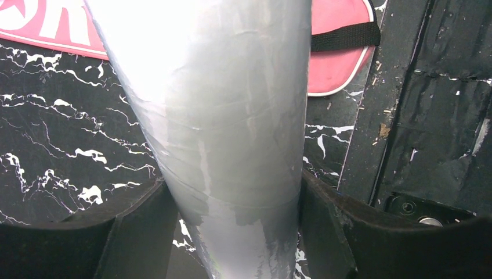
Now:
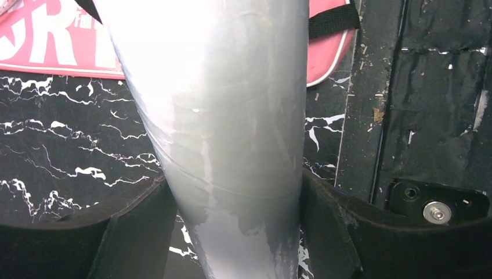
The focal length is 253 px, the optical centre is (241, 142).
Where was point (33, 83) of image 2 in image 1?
[39, 57]
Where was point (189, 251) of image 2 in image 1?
[185, 243]
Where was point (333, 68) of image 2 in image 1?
[350, 81]
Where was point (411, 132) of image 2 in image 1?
[414, 150]
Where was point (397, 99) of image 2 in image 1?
[405, 117]
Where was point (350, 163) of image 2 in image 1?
[352, 173]
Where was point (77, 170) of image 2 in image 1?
[77, 151]
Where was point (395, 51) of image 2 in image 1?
[408, 72]
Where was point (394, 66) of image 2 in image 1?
[405, 86]
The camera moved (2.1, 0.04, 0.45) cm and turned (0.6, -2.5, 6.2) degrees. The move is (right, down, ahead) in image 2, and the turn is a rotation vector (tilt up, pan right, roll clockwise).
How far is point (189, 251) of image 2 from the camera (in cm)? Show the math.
Same point in image 1: (185, 243)
Lens distortion: small
With the camera's turn undone = (185, 243) rotated by (-0.6, 2.5, -6.2) degrees = (208, 250)
Parallax in x = 208 - 189 = 19 px
Pixels from centre = 208 - 241 = -33 px
Depth = (focal length · move right - pixels from centre · move ahead) / parallax = (253 · 2.1 - (-33) · 0.45) / 19 = (531.3 - (-14.85)) / 19 = 546.15 / 19 = 28.7 cm
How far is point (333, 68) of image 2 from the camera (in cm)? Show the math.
Same point in image 1: (350, 81)
Lens distortion: small
With the camera's turn undone = (350, 81) rotated by (-0.6, 2.5, -6.2) degrees = (356, 70)
Parallax in x = 356 - 333 = 23 px
Pixels from centre = 356 - 241 = 115 px
Depth = (focal length · move right - pixels from centre · move ahead) / parallax = (253 · 2.1 - 115 · 0.45) / 23 = (531.3 - 51.75) / 23 = 479.55 / 23 = 20.9 cm
